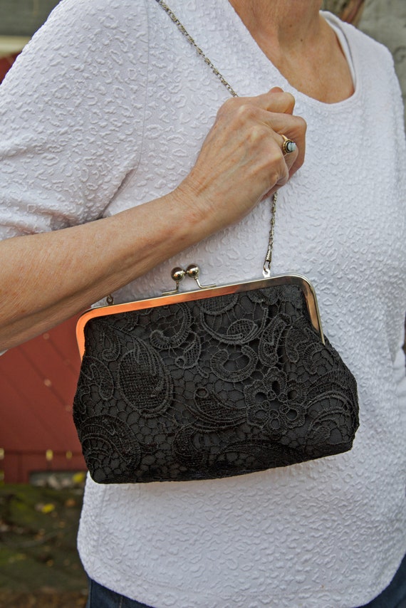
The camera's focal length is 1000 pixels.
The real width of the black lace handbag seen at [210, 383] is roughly 22 centimetres.
